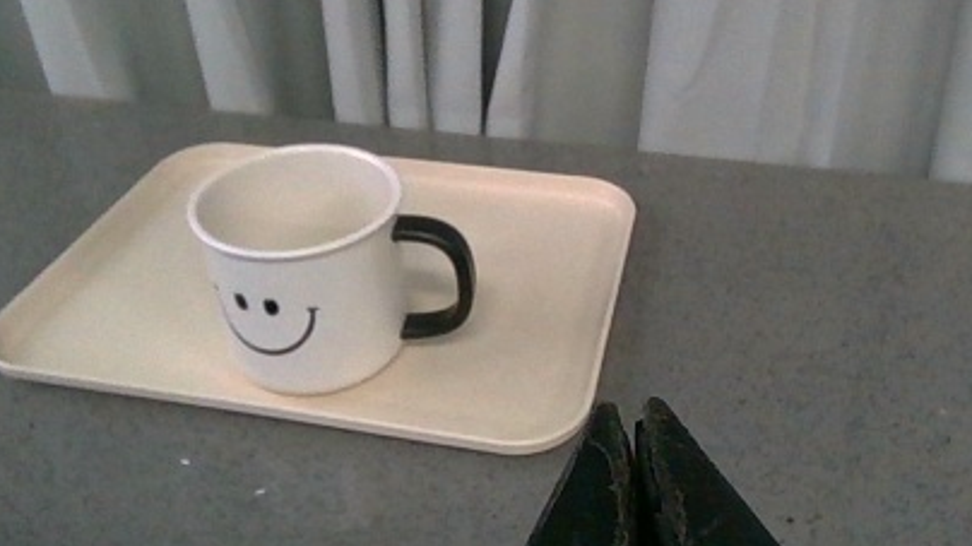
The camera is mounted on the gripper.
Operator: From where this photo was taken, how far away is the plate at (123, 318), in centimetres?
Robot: ~50.1 cm
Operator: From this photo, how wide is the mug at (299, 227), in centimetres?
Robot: ~10.6 cm
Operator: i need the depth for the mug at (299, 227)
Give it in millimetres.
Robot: ~476 mm
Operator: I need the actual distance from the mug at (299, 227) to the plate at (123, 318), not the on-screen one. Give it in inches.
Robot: ~4.5 in
